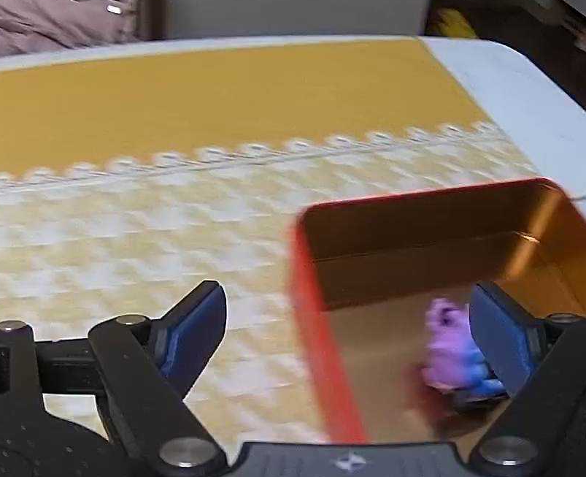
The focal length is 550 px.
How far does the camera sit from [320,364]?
26.3 centimetres

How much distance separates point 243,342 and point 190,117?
8.71 inches

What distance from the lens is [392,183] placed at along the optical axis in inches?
16.37

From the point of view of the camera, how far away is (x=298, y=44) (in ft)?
1.802

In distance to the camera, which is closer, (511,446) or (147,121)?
(511,446)

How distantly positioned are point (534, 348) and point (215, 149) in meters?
0.356

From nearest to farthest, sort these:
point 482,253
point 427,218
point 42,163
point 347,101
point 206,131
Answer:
point 427,218
point 482,253
point 42,163
point 206,131
point 347,101

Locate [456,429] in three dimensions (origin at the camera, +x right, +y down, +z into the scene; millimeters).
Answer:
(87, 108, 280)

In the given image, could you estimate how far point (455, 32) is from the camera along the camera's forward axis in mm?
1541

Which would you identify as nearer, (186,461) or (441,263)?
(186,461)

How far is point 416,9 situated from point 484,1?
1.411 metres

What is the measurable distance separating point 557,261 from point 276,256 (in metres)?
0.192

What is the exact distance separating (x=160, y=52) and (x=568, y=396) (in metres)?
0.530

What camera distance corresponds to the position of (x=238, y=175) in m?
0.411

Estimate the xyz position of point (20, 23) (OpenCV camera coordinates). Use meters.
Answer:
(-0.518, -0.376, 0.867)

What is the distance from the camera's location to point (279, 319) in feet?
1.078

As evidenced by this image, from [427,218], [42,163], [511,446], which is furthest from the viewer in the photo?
[42,163]

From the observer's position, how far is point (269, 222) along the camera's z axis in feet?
1.253

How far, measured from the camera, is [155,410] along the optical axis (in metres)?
0.075

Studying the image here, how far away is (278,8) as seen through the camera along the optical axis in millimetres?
1233

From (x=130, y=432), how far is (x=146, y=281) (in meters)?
0.280

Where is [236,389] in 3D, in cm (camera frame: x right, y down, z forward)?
(-3.2, 8.4, 29.7)

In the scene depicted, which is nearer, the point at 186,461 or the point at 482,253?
the point at 186,461
